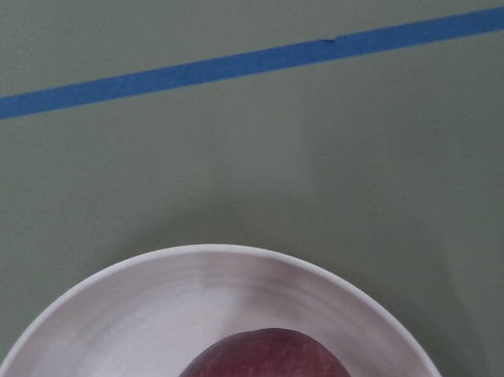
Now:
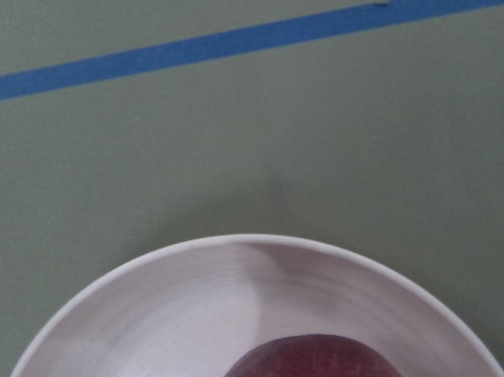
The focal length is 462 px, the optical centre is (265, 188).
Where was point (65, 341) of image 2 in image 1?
[46, 342]
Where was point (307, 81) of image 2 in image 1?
[265, 107]
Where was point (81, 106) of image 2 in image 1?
[61, 129]
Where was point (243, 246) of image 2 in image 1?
[207, 254]
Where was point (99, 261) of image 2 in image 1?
[77, 269]
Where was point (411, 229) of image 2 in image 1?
[357, 238]
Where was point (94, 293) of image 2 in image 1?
[73, 298]
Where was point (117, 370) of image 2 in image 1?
[94, 368]
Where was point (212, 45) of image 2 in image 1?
[181, 74]
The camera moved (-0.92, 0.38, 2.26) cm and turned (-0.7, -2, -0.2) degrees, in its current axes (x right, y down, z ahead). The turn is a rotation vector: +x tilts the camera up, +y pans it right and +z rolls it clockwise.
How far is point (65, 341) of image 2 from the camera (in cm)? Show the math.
Same point in image 1: (46, 342)
Lens distortion: small
Without the rotation = (46, 342) rotated by (0.7, 2, 0.2) degrees = (66, 333)
Parallax in y = 333 - 341 = -8 px, too small to triangulate
Depth ≈ 17.3 cm
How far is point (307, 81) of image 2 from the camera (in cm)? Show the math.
Same point in image 1: (265, 107)
Lens distortion: small
Without the rotation = (265, 107) rotated by (0.7, 2, 0.2) degrees = (281, 101)
Parallax in x = 281 - 307 = -26 px
Pixels from centre = 281 - 265 = 16 px
Depth = (focal length · move right - pixels from centre · move ahead) / parallax = (462 · (-0.92) - 16 · 2.26) / (-26) = (-425.04 - 36.16) / (-26) = -461.2 / (-26) = 17.7 cm
